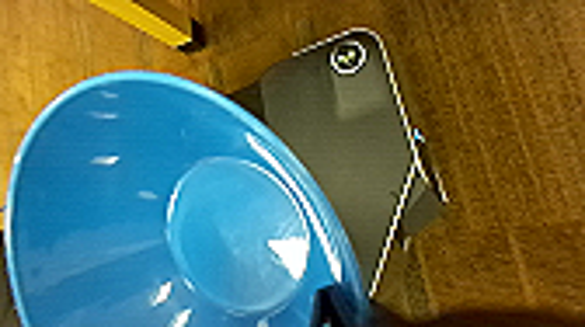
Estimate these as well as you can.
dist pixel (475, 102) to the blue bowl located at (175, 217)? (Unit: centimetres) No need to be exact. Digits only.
71
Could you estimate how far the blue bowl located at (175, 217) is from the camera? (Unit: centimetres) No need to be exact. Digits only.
20
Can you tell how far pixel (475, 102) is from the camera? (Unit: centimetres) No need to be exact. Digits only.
69
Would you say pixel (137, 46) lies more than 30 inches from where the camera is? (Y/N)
Y
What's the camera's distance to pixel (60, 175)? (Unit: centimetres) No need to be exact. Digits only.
16
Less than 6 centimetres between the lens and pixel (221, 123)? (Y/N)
N
